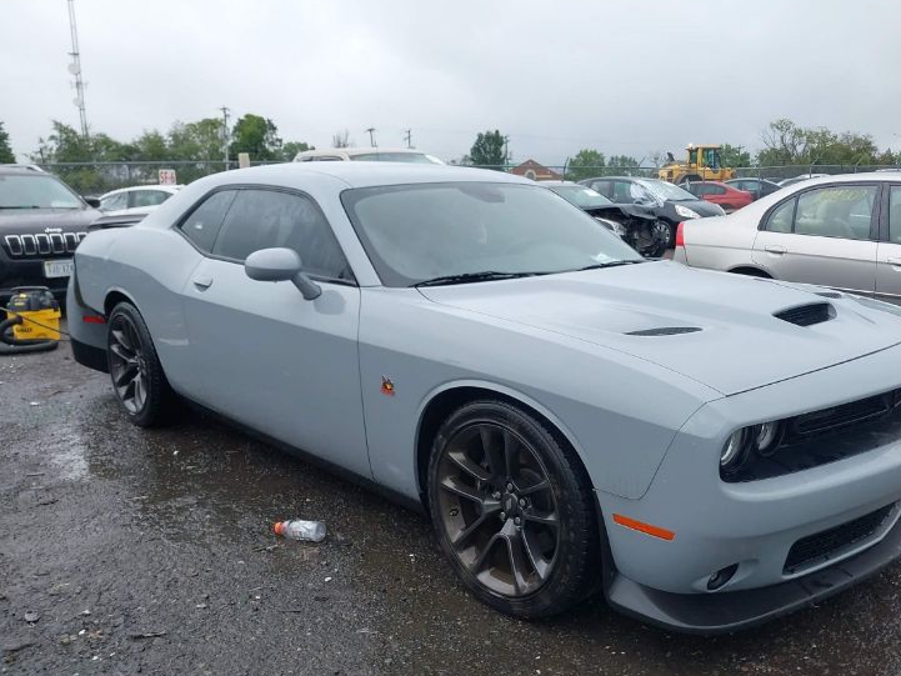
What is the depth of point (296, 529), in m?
3.484
